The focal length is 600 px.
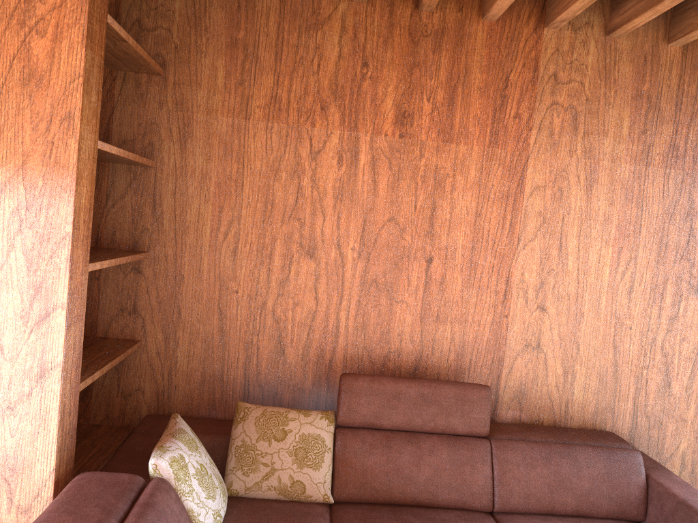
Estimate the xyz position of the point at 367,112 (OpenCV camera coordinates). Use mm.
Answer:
(38, -649, 2575)

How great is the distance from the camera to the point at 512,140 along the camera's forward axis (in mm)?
2634

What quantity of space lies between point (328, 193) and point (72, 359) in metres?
1.22

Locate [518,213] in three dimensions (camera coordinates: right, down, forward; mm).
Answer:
(702, -227, 2660)

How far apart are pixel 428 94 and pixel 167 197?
1.19 meters

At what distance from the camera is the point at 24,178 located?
5.52ft

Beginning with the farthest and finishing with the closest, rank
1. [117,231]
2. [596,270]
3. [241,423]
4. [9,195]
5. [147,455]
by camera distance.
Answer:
[596,270] → [117,231] → [241,423] → [147,455] → [9,195]

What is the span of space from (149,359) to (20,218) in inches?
40.9

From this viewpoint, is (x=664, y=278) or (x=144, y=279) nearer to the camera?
(x=144, y=279)

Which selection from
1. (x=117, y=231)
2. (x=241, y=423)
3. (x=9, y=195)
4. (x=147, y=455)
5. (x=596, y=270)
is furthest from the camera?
(x=596, y=270)

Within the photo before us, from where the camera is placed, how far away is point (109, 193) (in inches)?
99.1

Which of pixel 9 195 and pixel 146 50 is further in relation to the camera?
pixel 146 50

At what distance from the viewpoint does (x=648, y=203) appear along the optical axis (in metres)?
2.70

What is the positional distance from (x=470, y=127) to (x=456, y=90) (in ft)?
0.54

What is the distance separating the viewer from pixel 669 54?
8.73 ft

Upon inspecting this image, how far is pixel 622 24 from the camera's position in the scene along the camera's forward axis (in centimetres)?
250

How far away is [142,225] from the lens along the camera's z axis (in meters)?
2.54

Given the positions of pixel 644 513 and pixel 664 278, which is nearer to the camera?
pixel 644 513

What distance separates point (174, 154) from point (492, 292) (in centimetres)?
149

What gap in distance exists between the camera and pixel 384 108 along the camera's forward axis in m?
2.58

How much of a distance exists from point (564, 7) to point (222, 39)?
139 cm

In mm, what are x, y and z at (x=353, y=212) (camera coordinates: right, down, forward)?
(-24, -225, 2603)

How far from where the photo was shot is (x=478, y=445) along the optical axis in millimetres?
2427
